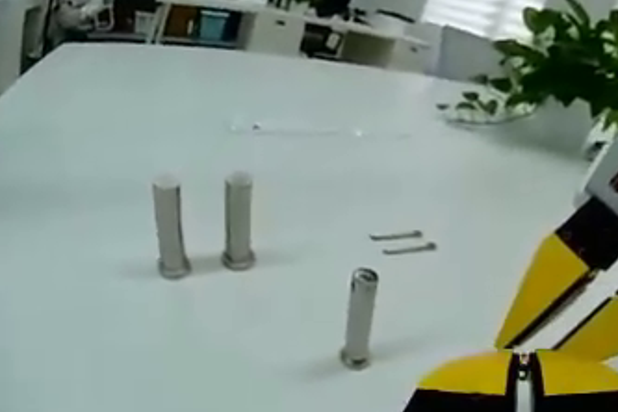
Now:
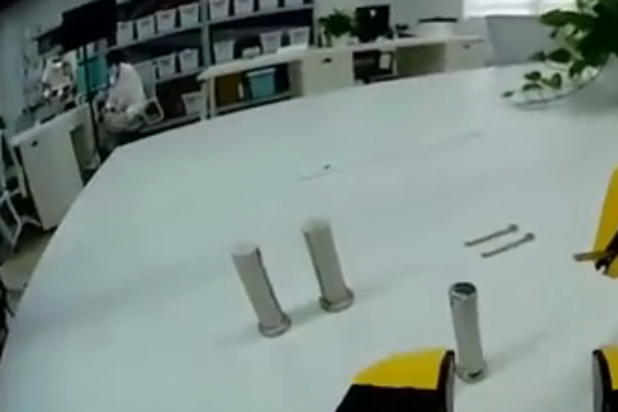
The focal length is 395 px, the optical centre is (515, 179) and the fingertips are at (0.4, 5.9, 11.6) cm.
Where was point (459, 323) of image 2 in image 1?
[355, 308]
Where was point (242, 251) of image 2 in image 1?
[163, 184]
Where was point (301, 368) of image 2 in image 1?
[194, 318]
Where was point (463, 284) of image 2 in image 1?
[367, 271]
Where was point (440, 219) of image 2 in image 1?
[352, 208]
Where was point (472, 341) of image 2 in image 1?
[364, 328]
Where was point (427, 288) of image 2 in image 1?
[326, 269]
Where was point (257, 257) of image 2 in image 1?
[176, 194]
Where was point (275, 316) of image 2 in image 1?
[177, 259]
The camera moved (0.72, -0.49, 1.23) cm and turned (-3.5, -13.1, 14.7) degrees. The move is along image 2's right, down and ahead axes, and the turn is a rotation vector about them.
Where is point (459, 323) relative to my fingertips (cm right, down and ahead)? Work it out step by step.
Same point in image 1: (355, 308)
Lens distortion: too large to triangulate
Depth by eye ~ 18.3 cm
Right of the camera ~ -2.7 cm
Down from the camera ~ 7.1 cm
From the fingertips = (right, down, depth) - fingertips = (-2.7, 7.1, 18.3) - (0.4, 5.9, 11.6) = (-3.1, 1.2, 6.7) cm
Between the fingers? no
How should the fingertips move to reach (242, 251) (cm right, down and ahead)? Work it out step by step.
Same point in image 1: (163, 184)
Lens distortion: too large to triangulate
Depth by eye ~ 19.3 cm
Right of the camera ~ -16.5 cm
Down from the camera ~ 4.4 cm
From the fingertips = (right, down, depth) - fingertips = (-16.5, 4.4, 19.3) - (0.4, 5.9, 11.6) = (-16.9, -1.5, 7.7) cm
Between the fingers? no
